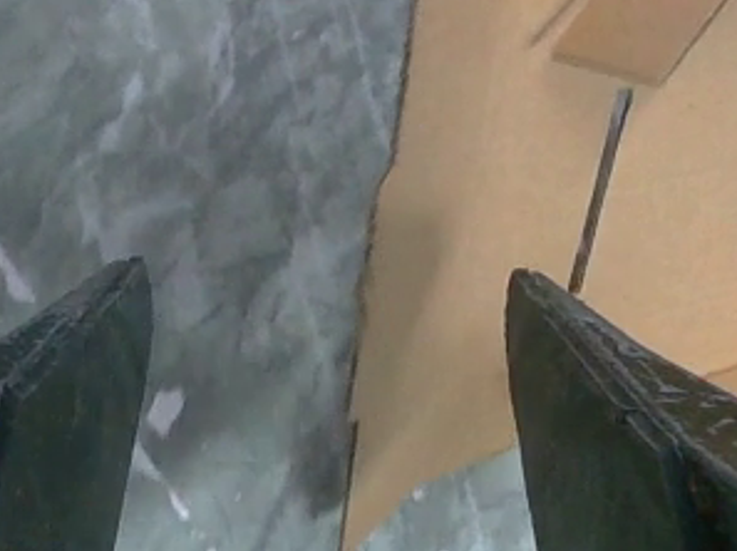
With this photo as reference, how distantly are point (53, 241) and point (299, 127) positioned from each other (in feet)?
0.198

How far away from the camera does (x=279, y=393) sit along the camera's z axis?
20.8cm

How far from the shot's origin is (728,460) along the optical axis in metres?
0.081

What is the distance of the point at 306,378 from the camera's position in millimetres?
212

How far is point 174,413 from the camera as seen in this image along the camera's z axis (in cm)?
19.8

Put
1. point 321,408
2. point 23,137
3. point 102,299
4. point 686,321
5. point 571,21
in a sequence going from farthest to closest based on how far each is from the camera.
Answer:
point 686,321 → point 321,408 → point 23,137 → point 571,21 → point 102,299

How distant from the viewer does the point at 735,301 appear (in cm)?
24.7

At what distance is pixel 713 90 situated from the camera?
0.199 m

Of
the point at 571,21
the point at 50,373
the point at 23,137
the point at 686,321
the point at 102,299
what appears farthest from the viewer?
the point at 686,321

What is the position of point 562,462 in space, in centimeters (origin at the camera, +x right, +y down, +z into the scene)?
(2.2, 2.1, 11.5)

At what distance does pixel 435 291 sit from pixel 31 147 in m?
0.085

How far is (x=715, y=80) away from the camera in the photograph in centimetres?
19.7

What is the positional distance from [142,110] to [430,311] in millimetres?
74

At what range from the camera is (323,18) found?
22.4 centimetres

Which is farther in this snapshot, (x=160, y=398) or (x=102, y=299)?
(x=160, y=398)

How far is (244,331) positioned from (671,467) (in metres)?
0.136

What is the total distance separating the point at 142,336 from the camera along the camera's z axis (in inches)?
5.67

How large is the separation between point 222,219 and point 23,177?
0.137 feet

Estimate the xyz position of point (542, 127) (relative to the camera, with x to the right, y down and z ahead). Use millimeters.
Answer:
(32, -27, 177)

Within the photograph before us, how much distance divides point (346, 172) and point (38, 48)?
0.072 metres

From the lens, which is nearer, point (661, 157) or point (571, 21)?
point (571, 21)

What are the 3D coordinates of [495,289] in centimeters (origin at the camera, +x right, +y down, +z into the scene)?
(2.5, 0.2, 19.6)

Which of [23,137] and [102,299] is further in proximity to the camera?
[23,137]
